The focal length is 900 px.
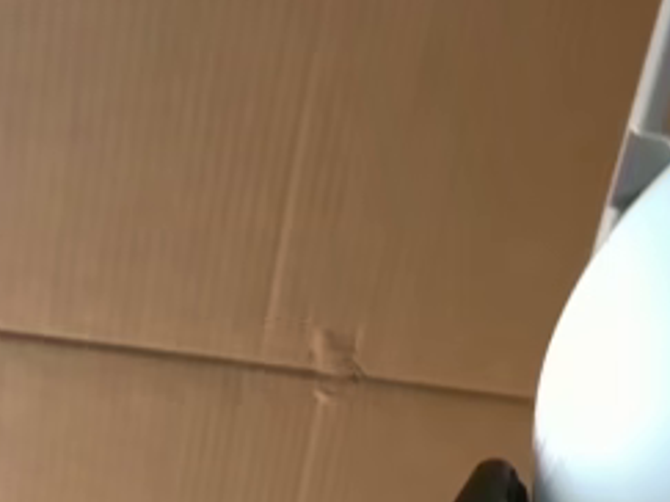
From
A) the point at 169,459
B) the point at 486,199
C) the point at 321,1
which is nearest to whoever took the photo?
the point at 321,1

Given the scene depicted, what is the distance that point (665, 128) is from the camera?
1.023 feet

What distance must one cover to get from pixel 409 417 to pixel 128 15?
29.0cm

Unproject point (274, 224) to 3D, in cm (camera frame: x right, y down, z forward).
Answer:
(-3.2, -1.6, 53.3)

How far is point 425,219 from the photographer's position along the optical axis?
0.529 metres

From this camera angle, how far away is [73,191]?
1.734 feet

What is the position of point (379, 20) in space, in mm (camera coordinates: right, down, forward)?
(25, -125, 485)

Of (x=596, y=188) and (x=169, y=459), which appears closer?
(x=596, y=188)

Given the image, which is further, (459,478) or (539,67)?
(459,478)

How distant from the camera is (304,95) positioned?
50.3 cm

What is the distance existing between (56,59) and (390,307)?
8.92 inches

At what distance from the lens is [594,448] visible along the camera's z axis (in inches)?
3.14

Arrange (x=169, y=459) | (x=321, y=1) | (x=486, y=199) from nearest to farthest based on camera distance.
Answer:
(x=321, y=1), (x=486, y=199), (x=169, y=459)

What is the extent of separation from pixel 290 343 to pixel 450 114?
0.557ft

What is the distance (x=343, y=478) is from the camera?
1.969ft

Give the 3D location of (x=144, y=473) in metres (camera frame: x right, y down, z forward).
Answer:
(-0.112, 0.136, 0.598)

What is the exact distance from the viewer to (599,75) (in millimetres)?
491

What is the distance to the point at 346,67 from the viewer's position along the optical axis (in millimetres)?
496

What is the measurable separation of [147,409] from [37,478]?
8.0cm

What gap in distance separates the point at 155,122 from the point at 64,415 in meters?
0.190

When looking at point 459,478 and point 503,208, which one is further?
point 459,478

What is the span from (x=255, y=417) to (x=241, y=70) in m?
0.217

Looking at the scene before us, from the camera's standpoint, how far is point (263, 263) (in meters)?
0.542
